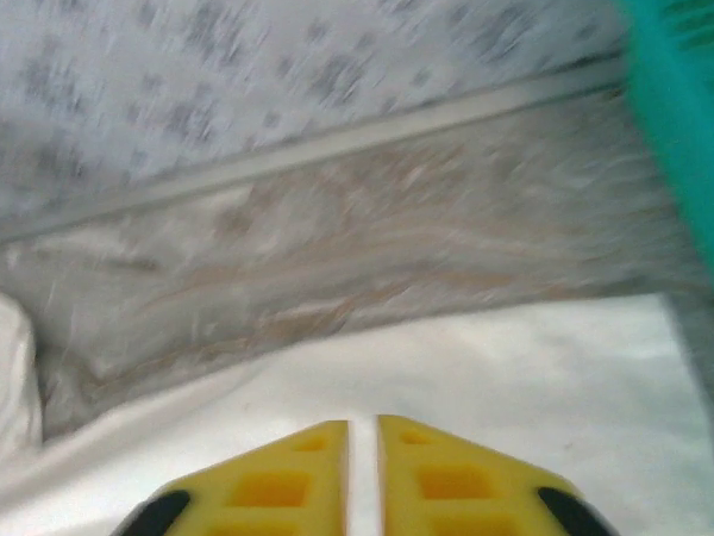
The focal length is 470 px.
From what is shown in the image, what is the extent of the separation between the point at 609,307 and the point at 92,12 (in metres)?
0.337

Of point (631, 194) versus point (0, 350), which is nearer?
point (631, 194)

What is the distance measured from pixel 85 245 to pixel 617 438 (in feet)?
1.319

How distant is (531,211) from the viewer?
30.0cm

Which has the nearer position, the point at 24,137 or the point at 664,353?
the point at 664,353

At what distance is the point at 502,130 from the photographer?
1.059 ft

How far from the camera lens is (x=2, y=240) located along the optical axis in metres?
0.409

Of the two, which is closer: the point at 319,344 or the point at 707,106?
the point at 707,106

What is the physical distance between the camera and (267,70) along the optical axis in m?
0.309

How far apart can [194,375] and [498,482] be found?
0.290 m

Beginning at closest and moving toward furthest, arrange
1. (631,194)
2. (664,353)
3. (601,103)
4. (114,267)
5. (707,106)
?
(707,106) < (664,353) < (631,194) < (601,103) < (114,267)

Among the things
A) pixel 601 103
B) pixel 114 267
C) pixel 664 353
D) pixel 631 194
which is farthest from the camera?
pixel 114 267

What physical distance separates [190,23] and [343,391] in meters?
0.238

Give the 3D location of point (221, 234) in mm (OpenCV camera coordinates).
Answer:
(-102, -26, 351)

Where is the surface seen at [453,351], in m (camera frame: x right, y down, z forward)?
(0.059, 0.051, 0.284)

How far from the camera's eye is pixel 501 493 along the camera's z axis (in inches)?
2.48

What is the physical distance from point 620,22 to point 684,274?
0.579ft

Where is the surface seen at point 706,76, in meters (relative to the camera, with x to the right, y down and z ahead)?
(0.221, -0.121, 0.289)

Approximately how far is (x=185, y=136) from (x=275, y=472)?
339 millimetres

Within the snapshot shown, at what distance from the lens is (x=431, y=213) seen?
1.037 ft

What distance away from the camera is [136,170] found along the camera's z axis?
0.391 m

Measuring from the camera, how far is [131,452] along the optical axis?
309 millimetres

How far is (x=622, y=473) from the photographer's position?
0.800 feet
